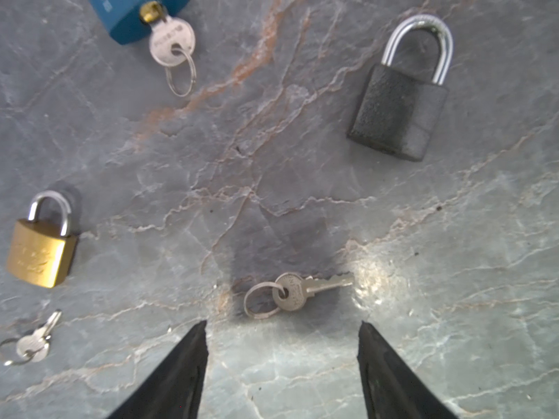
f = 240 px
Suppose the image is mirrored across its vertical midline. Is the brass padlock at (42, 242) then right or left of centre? right
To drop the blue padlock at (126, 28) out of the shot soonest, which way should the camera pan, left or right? right
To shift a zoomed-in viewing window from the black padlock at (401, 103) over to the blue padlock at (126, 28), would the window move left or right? left
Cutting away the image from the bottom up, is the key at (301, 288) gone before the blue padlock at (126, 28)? yes
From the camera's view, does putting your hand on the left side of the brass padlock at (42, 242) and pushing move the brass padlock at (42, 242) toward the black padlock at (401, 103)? yes
